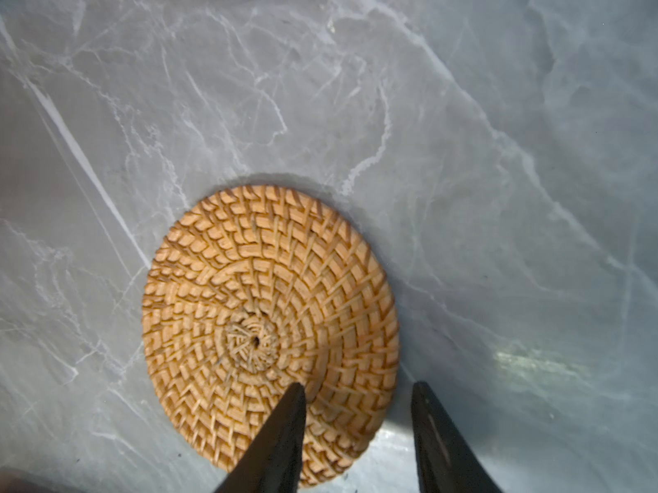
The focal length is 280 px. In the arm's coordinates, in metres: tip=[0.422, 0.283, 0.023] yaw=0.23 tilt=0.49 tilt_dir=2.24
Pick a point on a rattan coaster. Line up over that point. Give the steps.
Rattan coaster: pixel (269, 305)
Going straight down, the gripper lands at: (362, 394)
Error right in the picture ≈ -0.035 m
Error up in the picture ≈ 0.028 m
Picture right, in the arm's axes = (cos(yaw), sin(yaw)) = (cos(0.23), sin(0.23)) = (0.974, 0.228)
Picture up, in the arm's axes = (-sin(yaw), cos(yaw)) = (-0.228, 0.974)
Move = error right × picture right + error up × picture up = -0.035 × (0.974, 0.228) + 0.028 × (-0.228, 0.974) = (-0.040, 0.019) m
New position = tip + move = (0.422, 0.283) + (-0.040, 0.019) = (0.382, 0.302) m
Distance to move = √((-0.040)² + 0.019²) = 0.044 m
Lined up before the move (within 0.02 m)? 0.044 ≥ 0.02, so no
